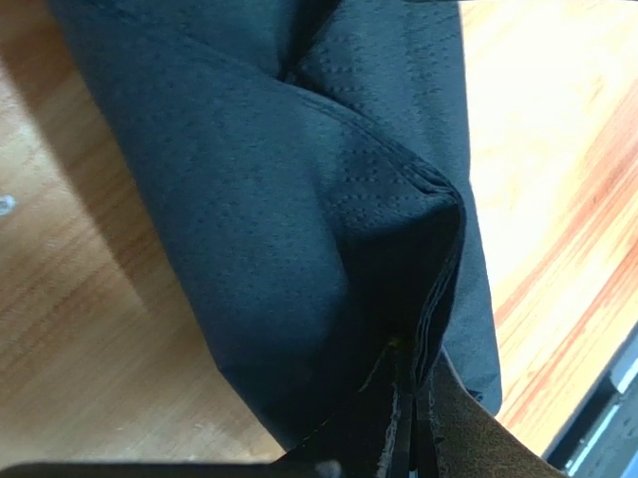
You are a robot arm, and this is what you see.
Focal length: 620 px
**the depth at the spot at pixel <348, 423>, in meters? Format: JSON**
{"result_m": 0.090}

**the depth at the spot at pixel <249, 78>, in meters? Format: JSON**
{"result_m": 0.090}

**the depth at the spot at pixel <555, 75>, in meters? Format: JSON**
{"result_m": 0.164}

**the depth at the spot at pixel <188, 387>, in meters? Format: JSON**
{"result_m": 0.120}

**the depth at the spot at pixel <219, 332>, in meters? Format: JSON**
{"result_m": 0.109}

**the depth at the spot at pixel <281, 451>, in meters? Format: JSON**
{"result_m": 0.145}

